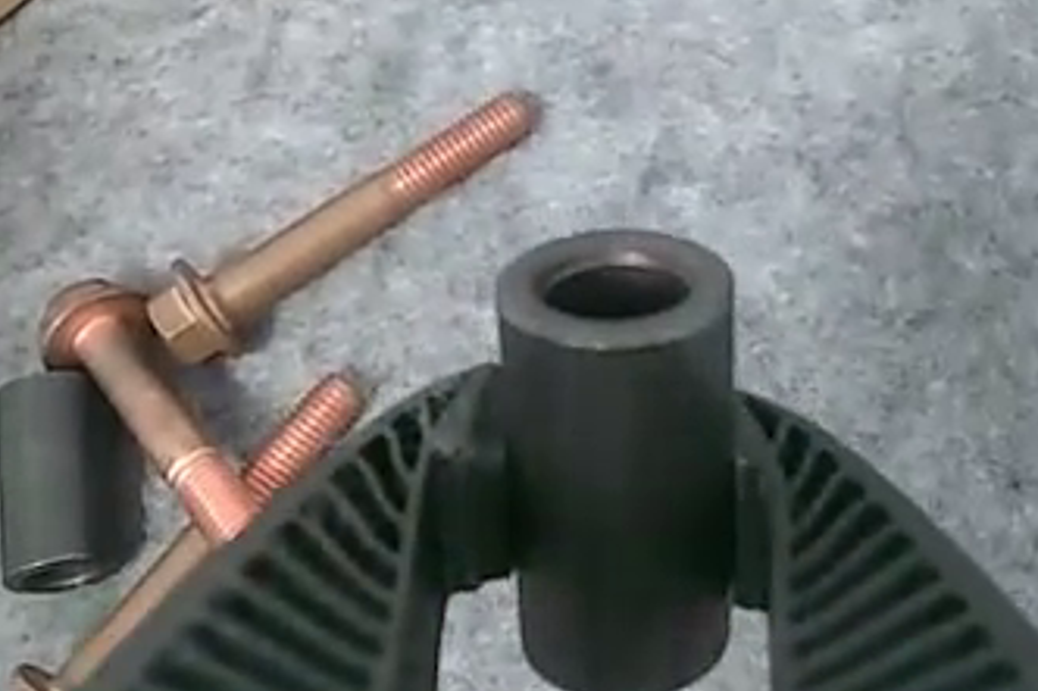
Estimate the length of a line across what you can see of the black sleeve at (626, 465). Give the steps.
Physical size ≈ 1.9 cm
Opposite edges: (511, 465), (733, 465)
Size in the image = 733 − 511 = 222 px
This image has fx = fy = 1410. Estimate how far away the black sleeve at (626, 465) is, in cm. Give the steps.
Distance = focal length × physical size ÷ size in the image = 1410 × 1.9 ÷ 222 = 12.1 cm
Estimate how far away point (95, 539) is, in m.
0.235
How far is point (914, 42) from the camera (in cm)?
26.0
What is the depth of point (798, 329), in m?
0.241
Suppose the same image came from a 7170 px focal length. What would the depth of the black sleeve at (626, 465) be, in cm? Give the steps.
Distance = focal length × physical size ÷ size in the image = 7170 × 1.9 ÷ 222 = 61.4 cm
